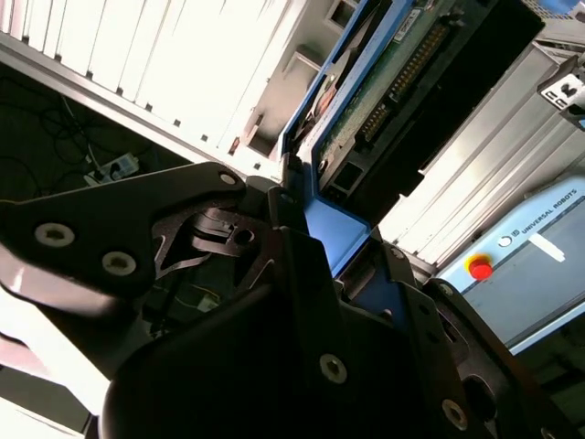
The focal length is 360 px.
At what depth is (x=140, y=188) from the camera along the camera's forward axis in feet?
0.290

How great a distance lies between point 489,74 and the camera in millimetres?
105

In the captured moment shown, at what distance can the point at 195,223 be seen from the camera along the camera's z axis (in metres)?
0.106

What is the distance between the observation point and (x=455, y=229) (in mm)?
531

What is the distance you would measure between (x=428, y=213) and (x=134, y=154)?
1.201 meters

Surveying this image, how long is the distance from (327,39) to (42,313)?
0.416 meters

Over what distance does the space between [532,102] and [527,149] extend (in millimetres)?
60

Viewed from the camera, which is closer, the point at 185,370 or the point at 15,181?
the point at 185,370

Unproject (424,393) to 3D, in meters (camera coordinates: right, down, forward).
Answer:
(0.027, 0.035, 0.072)

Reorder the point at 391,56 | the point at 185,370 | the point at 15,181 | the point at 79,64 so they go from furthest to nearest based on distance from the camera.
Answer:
the point at 15,181 > the point at 79,64 > the point at 391,56 > the point at 185,370

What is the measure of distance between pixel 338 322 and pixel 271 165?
43.3cm

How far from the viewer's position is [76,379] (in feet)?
0.214

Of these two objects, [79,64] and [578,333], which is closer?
[79,64]

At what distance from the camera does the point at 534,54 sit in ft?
1.332

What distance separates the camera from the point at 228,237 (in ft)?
0.363

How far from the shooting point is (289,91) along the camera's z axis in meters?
0.436

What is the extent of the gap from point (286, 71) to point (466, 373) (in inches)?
15.17

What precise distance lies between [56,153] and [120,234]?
1.618 m

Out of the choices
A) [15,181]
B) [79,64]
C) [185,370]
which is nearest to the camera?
[185,370]

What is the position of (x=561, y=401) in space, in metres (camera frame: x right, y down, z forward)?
(1.488, 1.002, 1.965)

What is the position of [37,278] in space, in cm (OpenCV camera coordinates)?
(-4.4, 1.1, 6.3)

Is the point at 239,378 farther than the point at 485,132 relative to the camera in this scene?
No

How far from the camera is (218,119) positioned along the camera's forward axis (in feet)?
1.539
